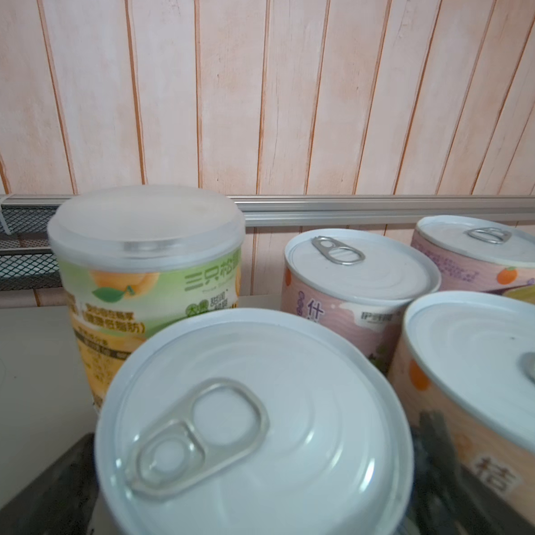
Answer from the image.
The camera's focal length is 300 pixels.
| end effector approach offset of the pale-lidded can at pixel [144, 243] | 1 in |
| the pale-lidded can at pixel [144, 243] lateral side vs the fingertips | Left |
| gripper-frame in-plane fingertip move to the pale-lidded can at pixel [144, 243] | Left by 1 in; up by 2 in |
